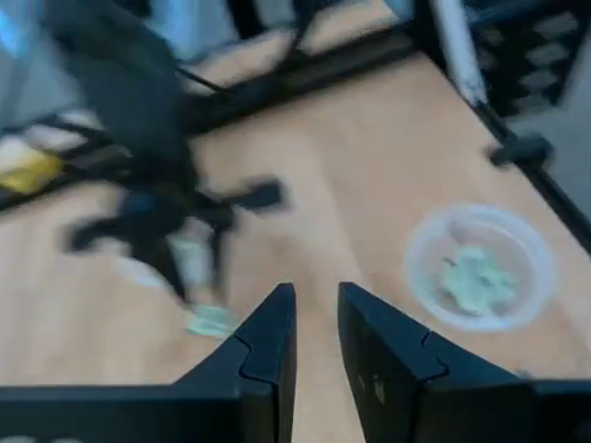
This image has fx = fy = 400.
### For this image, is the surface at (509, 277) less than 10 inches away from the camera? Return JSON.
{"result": false}

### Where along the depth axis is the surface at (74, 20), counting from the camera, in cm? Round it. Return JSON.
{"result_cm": 20}

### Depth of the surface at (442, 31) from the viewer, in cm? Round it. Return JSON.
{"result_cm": 47}

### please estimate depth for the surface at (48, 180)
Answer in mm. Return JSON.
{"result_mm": 567}

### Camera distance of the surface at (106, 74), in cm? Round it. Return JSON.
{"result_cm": 21}

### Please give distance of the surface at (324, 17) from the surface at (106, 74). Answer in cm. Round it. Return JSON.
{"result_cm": 51}

